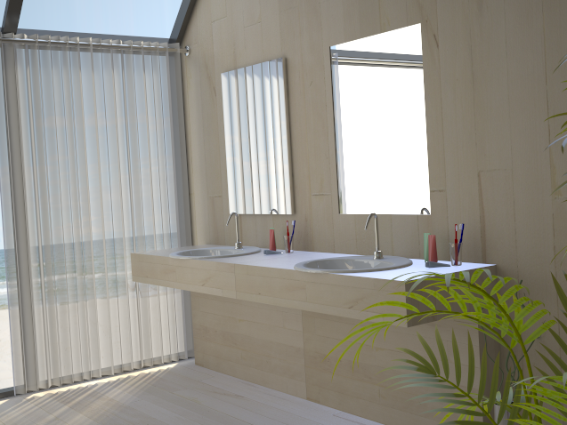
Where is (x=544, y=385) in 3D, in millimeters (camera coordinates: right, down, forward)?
(1037, 689, 3106)

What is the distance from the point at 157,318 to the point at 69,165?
1.12 metres

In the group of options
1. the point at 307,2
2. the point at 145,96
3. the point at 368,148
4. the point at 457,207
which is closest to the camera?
the point at 457,207

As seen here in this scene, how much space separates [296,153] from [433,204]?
3.44 ft

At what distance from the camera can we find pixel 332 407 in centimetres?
402

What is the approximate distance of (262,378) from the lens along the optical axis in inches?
178

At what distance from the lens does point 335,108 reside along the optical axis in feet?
13.2

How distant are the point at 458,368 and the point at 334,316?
2.16 m

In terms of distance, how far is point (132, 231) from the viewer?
196 inches

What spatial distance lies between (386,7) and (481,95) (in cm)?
72

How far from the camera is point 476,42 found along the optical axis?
325 centimetres

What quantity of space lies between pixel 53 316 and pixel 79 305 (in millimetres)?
179

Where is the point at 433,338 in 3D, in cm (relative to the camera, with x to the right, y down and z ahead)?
(65, 55, 340)

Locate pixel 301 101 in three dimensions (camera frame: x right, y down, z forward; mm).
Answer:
(97, -601, 4258)

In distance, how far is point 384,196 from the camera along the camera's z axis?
3782 millimetres

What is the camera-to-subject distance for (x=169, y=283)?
451 centimetres

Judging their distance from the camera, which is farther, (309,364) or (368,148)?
(309,364)

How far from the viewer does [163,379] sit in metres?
4.85

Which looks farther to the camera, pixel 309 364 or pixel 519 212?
pixel 309 364

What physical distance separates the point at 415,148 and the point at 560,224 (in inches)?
32.7

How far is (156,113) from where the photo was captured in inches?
202

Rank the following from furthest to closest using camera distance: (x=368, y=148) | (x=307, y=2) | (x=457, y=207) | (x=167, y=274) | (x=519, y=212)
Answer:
(x=167, y=274), (x=307, y=2), (x=368, y=148), (x=457, y=207), (x=519, y=212)

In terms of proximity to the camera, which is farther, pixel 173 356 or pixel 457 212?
pixel 173 356
